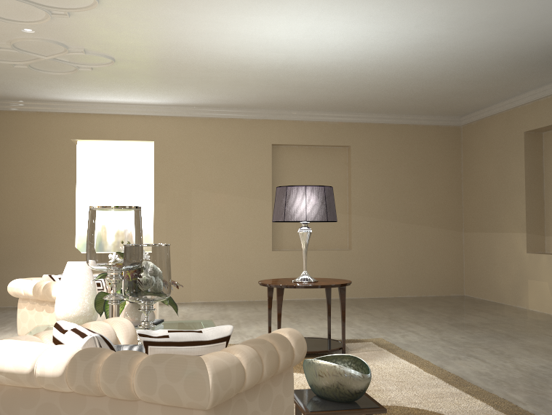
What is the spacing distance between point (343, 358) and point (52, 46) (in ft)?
12.3

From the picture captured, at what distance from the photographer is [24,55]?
555cm

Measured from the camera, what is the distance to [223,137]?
795 centimetres

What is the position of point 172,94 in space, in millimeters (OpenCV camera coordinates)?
(-1141, -1251, 7126)

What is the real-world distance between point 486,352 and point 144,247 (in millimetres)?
2757

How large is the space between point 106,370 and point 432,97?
6.13 m

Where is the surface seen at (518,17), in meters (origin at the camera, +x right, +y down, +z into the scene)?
(1.71, -1.33, 4.47)

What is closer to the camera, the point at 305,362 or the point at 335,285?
the point at 305,362

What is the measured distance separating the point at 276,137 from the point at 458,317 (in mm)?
3151

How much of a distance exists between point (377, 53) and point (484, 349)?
99.9 inches

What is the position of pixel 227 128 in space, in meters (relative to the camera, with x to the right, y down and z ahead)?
(-0.60, -0.98, 7.96)

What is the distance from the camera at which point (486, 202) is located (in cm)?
788

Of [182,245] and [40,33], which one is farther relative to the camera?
[182,245]

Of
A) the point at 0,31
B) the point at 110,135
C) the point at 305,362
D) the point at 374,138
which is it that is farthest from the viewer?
the point at 374,138

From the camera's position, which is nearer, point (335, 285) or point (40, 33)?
point (335, 285)

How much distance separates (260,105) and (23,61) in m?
2.88

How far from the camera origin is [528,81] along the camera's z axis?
6.42 m

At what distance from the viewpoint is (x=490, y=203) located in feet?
25.5

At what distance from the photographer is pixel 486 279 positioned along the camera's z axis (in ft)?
25.8

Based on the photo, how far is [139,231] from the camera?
292 cm

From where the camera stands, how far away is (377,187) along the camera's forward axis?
8283 mm

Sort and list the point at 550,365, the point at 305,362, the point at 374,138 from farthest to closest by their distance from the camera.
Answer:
the point at 374,138 > the point at 550,365 > the point at 305,362

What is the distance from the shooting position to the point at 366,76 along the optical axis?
6.26m
